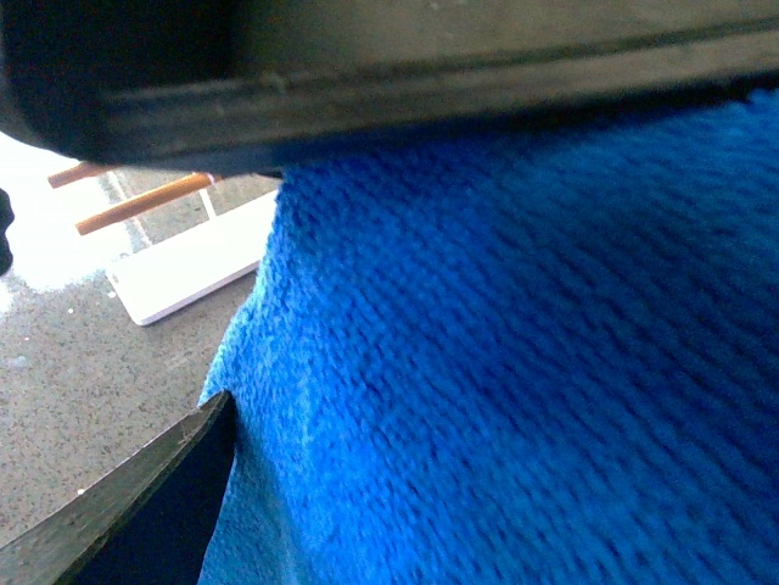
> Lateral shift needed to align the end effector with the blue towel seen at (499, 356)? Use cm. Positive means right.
0.6
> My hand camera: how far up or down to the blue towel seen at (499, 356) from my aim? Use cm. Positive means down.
-3.4
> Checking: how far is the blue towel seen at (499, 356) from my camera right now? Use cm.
5.9
